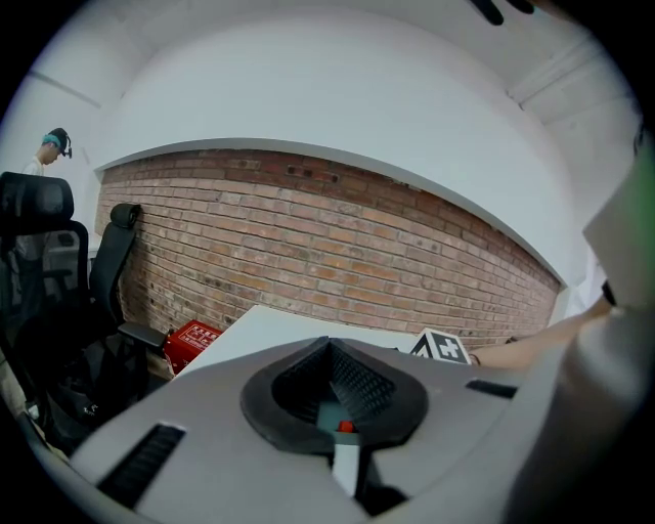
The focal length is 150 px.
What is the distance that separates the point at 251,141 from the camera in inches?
19.13

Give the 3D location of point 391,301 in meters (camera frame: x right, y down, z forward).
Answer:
(0.297, 0.185, 0.674)

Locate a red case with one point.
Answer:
(189,343)

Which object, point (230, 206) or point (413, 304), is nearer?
point (230, 206)

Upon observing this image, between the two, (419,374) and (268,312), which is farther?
(268,312)

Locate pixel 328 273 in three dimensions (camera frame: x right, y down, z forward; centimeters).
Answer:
(0.3, 5.2, 65.5)

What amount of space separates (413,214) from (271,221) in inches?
24.95

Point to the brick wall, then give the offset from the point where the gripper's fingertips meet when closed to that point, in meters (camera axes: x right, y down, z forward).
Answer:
[308, 247], offset (-0.087, -0.114, 0.532)

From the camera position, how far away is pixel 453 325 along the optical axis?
70.0 centimetres

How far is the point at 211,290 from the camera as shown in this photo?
0.66 m

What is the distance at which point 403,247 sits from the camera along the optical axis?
649 mm

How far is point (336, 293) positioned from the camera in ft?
2.18

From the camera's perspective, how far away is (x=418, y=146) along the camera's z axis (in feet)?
1.53

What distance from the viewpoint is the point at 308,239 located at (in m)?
0.64

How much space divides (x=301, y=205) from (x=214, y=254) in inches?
18.61

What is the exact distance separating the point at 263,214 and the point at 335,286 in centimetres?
44.0

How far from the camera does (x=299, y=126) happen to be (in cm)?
45.5

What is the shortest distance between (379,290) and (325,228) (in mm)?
359

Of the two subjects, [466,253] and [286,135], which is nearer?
[286,135]
